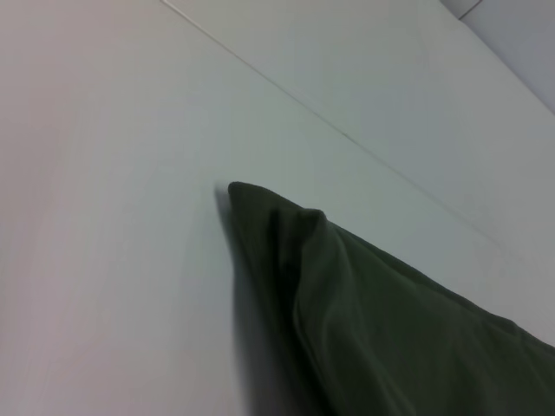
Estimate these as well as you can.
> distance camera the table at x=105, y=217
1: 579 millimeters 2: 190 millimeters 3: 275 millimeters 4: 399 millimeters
2
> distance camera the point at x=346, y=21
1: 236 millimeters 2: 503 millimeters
2
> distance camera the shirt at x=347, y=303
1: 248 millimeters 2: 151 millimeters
1
